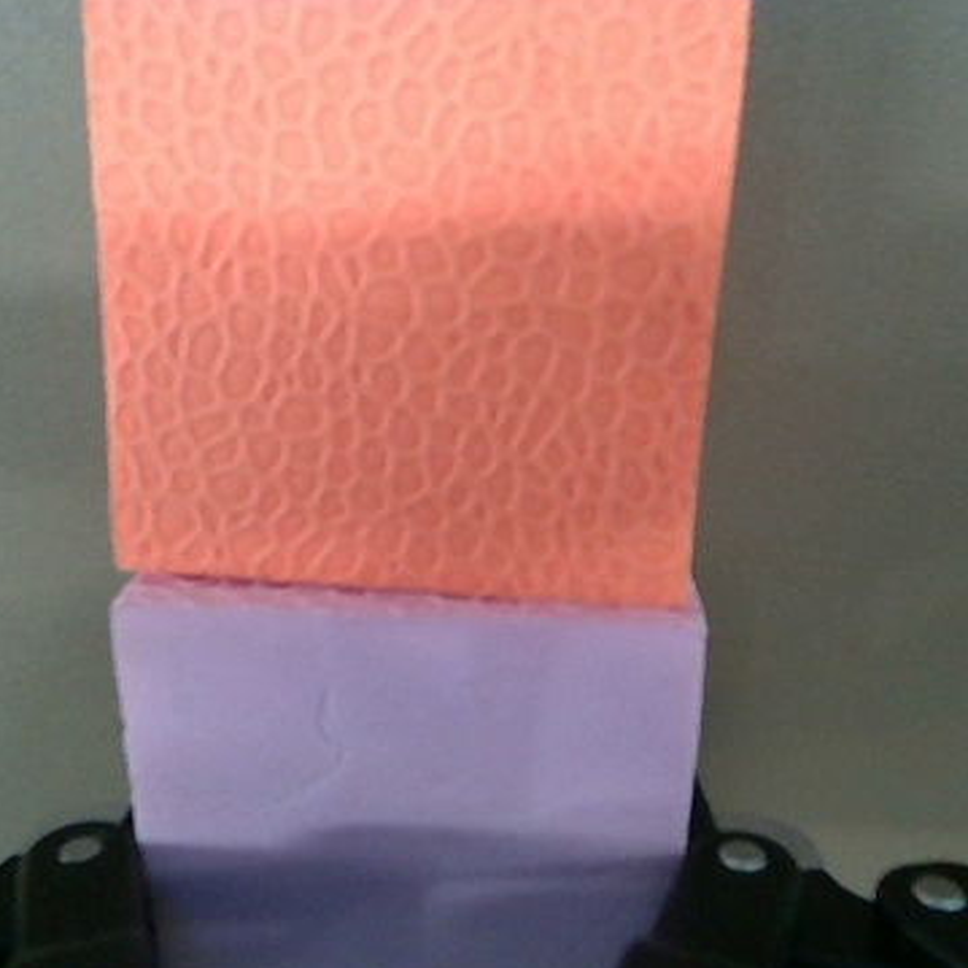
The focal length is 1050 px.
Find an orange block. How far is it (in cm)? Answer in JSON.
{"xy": [416, 211], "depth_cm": 8.6}
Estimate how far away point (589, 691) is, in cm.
9.7
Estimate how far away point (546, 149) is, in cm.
8.5
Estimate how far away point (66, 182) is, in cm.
15.7
